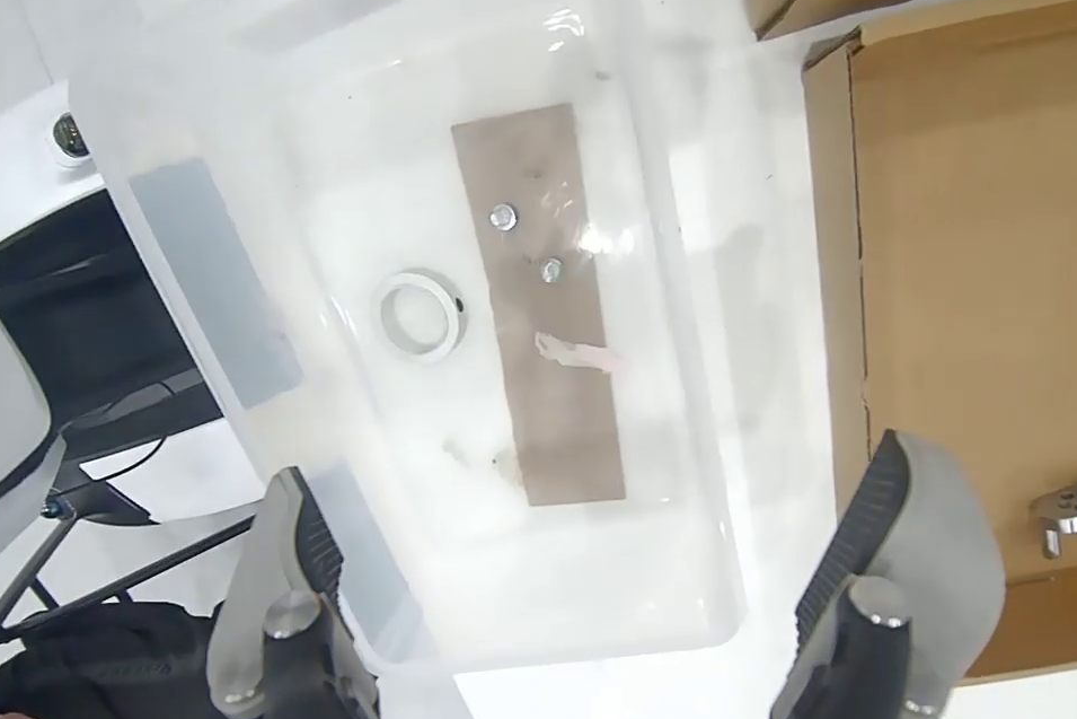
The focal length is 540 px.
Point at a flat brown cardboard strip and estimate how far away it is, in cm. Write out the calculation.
Location: (550, 375)
Edge pixels: (511, 114), (585, 501)
Size in pixels = √((585 − 511)² + (501 − 114)²) = 394 px
True size ≈ 21.4 cm
Distance from the camera = focal length × true size ÷ size in pixels = 540 × 21.4 ÷ 394 = 29.3 cm
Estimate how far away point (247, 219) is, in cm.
27.9
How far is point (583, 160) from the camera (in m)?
0.26
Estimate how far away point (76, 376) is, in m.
0.65
